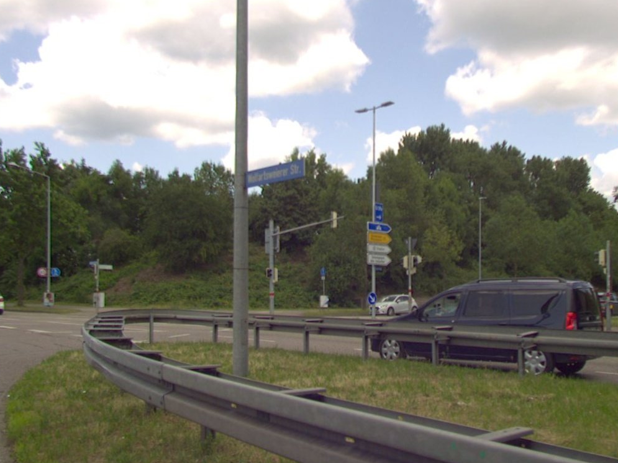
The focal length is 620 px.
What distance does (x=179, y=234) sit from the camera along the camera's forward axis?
53.9 metres

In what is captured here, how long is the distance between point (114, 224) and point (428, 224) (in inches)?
1324

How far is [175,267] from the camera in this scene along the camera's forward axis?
54170 millimetres

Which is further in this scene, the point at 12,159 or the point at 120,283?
the point at 120,283

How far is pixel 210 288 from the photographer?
51867 mm

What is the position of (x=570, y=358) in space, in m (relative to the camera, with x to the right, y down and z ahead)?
(4.14, 1.95, 9.56)

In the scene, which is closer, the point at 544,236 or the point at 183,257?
the point at 183,257

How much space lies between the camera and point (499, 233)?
195ft

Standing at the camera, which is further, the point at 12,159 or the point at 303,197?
the point at 303,197

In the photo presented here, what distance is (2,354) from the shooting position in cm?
1396

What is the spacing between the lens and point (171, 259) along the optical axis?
53811mm

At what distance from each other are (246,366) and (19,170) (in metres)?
41.7

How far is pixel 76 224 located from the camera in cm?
4742

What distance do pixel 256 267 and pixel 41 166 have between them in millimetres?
19582

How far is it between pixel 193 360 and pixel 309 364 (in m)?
1.98

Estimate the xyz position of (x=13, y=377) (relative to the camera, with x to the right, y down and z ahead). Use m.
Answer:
(-4.87, 2.35, 10.28)

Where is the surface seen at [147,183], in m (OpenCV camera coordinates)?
(-17.97, -5.14, 70.28)

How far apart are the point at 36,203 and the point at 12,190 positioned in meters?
2.63

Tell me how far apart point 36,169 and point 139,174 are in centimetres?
2340

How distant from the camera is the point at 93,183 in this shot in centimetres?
6651

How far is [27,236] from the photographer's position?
49643mm

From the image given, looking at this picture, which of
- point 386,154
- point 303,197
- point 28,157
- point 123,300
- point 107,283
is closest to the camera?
point 28,157

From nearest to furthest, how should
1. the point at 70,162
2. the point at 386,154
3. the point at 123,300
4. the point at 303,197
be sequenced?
the point at 123,300 → the point at 303,197 → the point at 386,154 → the point at 70,162
